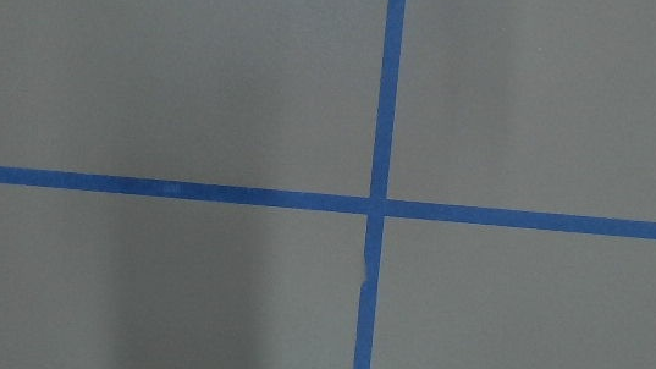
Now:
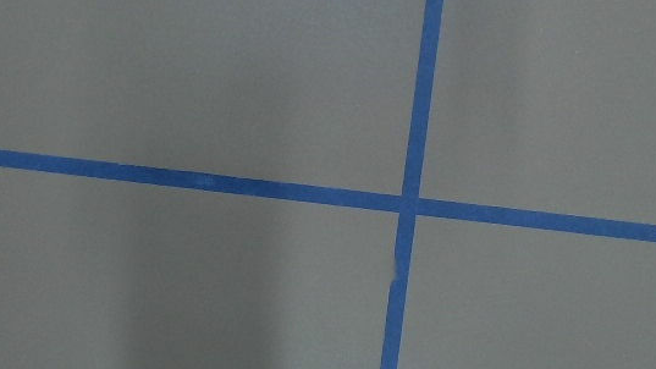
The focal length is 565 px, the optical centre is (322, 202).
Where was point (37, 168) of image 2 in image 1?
[14, 180]
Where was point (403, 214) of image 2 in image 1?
[372, 216]
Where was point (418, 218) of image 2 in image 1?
[387, 219]
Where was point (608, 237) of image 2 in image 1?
[581, 234]
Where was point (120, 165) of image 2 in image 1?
[93, 175]
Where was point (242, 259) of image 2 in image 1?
[214, 265]
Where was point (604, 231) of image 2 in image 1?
[575, 228]
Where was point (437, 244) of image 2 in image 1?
[407, 245]
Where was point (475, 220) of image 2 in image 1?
[444, 220]
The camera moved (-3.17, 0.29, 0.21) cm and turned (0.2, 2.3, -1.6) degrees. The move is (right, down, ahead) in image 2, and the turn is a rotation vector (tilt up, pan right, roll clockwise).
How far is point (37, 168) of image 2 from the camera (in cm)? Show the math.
Same point in image 1: (14, 180)
Lens distortion: small
With the camera's turn undone = (14, 180) rotated by (-0.2, -2.3, 1.6) degrees = (-15, 172)
Disparity in x = -15 − 37 = -52 px
Pixels from centre = -15 − 322 = -337 px
Depth = (focal length × move right − pixels from centre × move ahead) / disparity = (565 × (-3.17) − (-337) × 0.21) / (-52) = (-1791.05 − (-70.77)) / (-52) = -1720.28 / (-52) = 33.1 cm
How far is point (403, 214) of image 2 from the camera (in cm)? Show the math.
Same point in image 1: (372, 216)
Lens distortion: small
With the camera's turn undone = (372, 216) rotated by (-0.2, -2.3, 1.6) degrees = (349, 219)
Disparity in x = 349 − 403 = -54 px
Pixels from centre = 349 − 322 = 27 px
Depth = (focal length × move right − pixels from centre × move ahead) / disparity = (565 × (-3.17) − 27 × 0.21) / (-54) = (-1791.05 − 5.67) / (-54) = -1796.72 / (-54) = 33.3 cm
